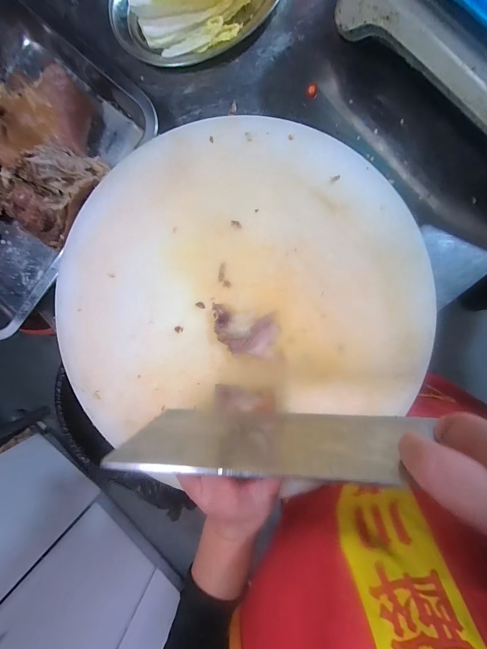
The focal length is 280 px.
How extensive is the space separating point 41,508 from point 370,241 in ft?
4.64

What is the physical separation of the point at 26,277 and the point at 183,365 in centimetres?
28.5

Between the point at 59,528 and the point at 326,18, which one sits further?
the point at 59,528

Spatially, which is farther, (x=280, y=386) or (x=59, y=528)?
(x=59, y=528)

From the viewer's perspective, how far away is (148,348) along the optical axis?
29.6cm

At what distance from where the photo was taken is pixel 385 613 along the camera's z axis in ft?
0.46

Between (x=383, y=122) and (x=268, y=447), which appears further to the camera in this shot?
(x=383, y=122)

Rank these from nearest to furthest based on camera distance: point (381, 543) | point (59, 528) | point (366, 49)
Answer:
point (381, 543) → point (366, 49) → point (59, 528)

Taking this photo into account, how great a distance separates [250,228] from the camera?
26.7 centimetres

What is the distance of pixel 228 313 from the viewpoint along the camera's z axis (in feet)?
0.89

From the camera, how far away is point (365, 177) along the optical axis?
25.0 centimetres

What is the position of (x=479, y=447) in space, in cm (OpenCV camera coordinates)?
(9.8, 5.1, 11.6)

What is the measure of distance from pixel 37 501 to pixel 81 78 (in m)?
1.33

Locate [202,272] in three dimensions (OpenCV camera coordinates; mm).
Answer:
(-41, -52, 279)

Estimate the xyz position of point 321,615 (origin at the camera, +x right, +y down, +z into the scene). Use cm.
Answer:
(4.3, 15.9, 15.2)

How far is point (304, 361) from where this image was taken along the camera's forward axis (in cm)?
27.2

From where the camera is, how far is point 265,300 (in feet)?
0.89

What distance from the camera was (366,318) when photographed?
26.1cm

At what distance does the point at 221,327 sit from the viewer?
0.27 meters

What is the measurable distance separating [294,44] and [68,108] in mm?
267

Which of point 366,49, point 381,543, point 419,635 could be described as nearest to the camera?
point 419,635

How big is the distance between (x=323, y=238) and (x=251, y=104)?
0.20 metres

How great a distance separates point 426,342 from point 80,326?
1.154ft
